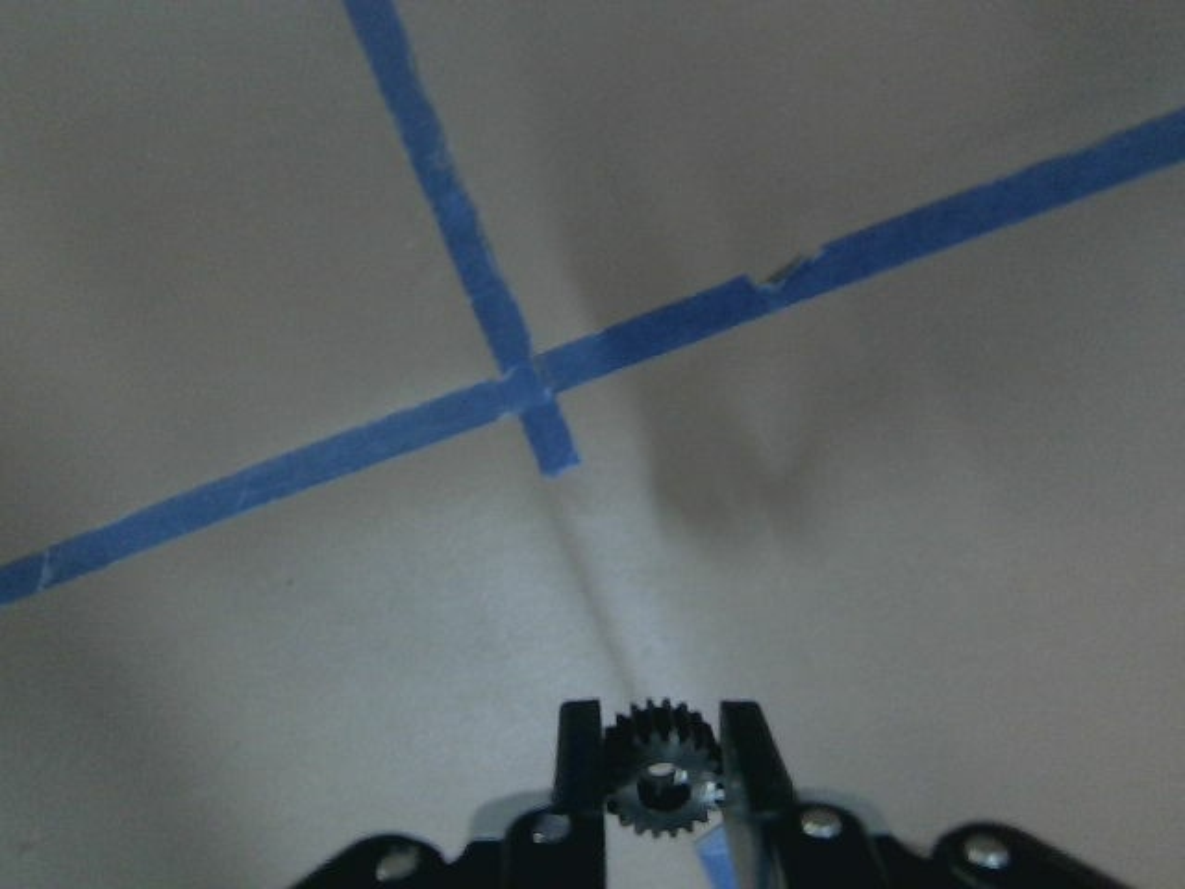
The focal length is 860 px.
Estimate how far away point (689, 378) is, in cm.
19.2
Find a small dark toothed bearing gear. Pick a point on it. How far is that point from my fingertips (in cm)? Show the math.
Where the fingertips would meet: pixel (659, 754), depth: about 16.0 cm
Small dark toothed bearing gear: pixel (660, 749), depth: about 14.4 cm
Ahead = object depth - fingertip depth = 14.4 - 16.0 = -1.6 cm
Right of the fingertips: about -0.1 cm
Down from the fingertips: about -0.7 cm
Straight-line distance = sqrt(ahead^2 + right^2 + down^2) = sqrt((-1.6)^2 + (-0.1)^2 + (-0.7)^2) = 1.7 cm
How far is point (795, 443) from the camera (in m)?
0.193
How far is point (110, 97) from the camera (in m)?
0.191
